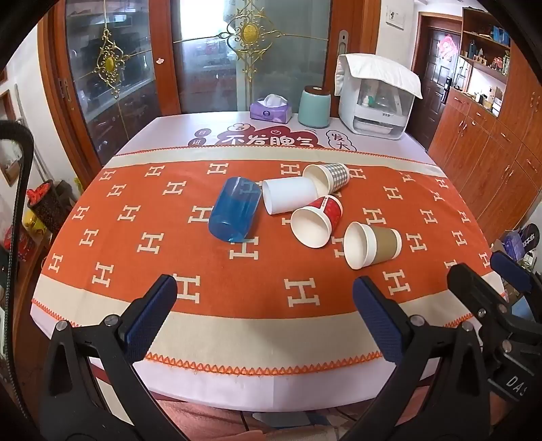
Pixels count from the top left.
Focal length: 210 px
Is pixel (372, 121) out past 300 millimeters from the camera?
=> yes
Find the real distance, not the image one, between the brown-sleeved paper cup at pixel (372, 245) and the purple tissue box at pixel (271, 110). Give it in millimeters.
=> about 587 millimeters
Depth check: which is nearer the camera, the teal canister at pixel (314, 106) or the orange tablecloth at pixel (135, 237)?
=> the orange tablecloth
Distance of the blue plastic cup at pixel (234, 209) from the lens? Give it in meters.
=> about 0.338 meters
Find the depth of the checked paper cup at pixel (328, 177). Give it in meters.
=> about 0.383 meters
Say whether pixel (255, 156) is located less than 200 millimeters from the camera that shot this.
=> no
